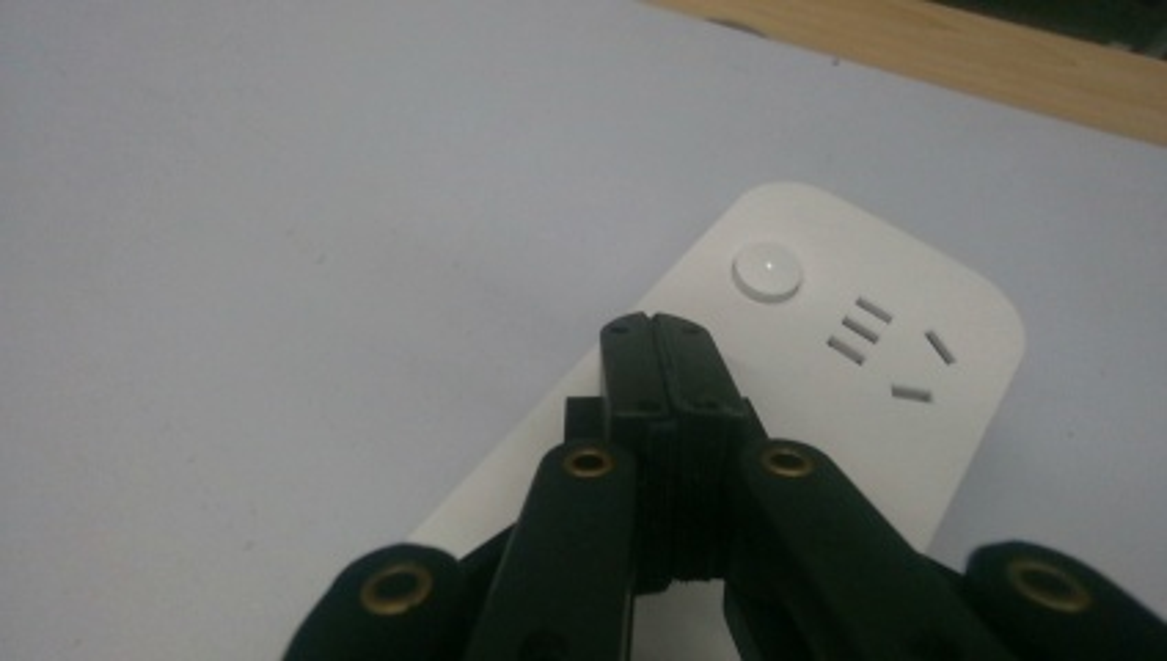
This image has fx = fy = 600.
Prompt: Taking the camera as the origin, where is the round button? Express it as x, y, z in inches along x right, y down, z forward.
Response: [1.5, -0.5, 4.9]

Prompt: in camera coordinates (x right, y down, z forward), what is the position of the power strip? use inches.
Response: [2.2, 0.1, 4.7]

